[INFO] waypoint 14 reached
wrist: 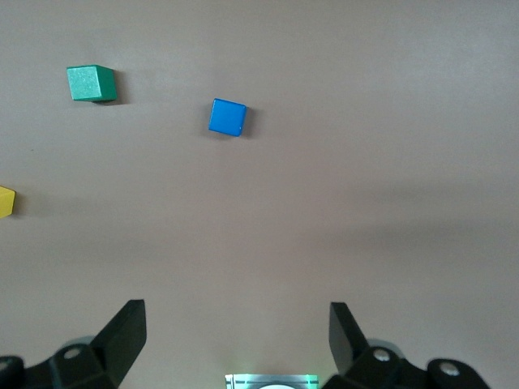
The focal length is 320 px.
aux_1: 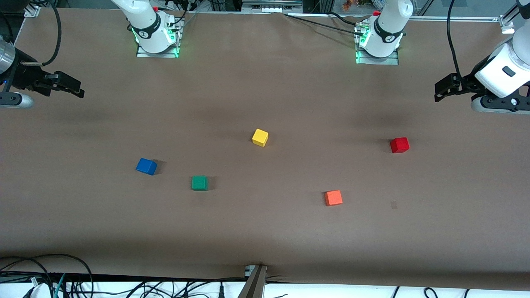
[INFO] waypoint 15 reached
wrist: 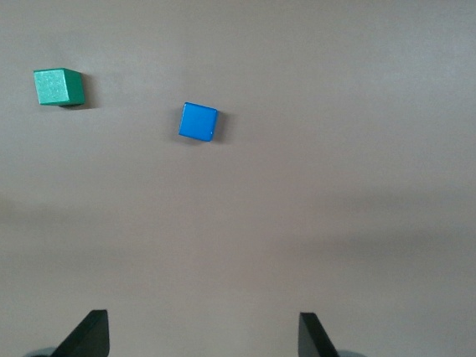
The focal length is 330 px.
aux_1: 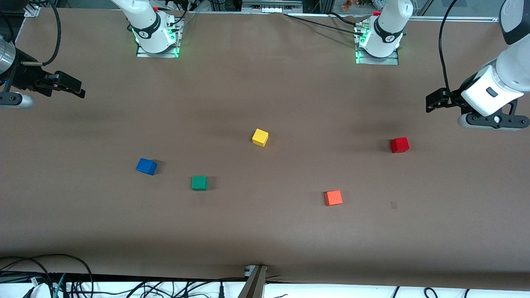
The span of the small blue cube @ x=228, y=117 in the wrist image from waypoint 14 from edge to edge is 2.1 inches.
